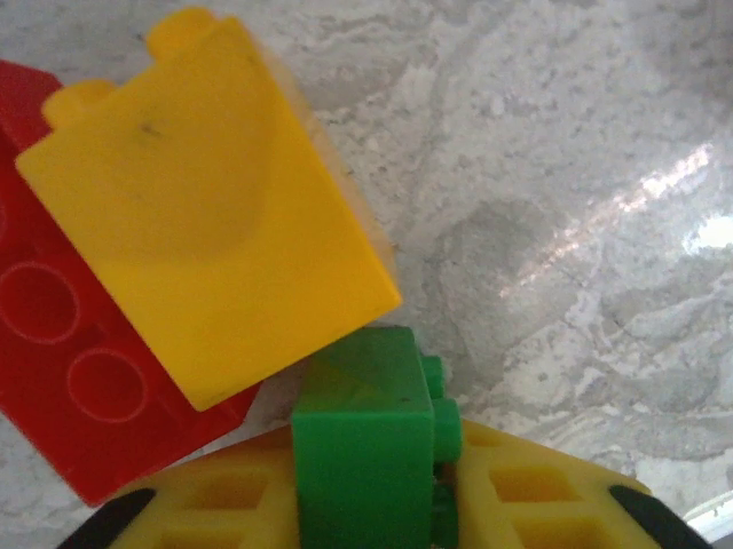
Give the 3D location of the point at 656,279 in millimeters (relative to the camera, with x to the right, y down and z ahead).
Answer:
(56, 1, 87)

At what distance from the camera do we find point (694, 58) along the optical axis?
77 millimetres

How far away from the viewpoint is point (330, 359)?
0.08 meters

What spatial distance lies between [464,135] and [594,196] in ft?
0.09

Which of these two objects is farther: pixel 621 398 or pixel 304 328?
pixel 621 398

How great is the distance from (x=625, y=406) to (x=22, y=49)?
13.4cm

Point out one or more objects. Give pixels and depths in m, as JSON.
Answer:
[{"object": "red brick", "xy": [57, 378], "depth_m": 0.072}, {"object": "tilted yellow brick", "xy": [218, 219], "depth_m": 0.053}, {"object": "green brick", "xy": [360, 434], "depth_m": 0.062}]

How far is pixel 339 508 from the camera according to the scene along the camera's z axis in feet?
0.21

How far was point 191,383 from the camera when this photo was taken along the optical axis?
0.06 m

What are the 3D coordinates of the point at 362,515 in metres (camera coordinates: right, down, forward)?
(-0.001, 0.035, 0.065)

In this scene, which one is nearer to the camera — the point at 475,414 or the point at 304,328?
the point at 304,328

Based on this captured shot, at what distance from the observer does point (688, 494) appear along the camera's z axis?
99 mm

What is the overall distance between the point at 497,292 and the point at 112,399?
0.231 feet

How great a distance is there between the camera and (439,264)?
0.09 metres

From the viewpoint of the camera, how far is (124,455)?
0.07 metres

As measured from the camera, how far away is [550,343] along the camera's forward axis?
91 millimetres

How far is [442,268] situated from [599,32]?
0.05 m
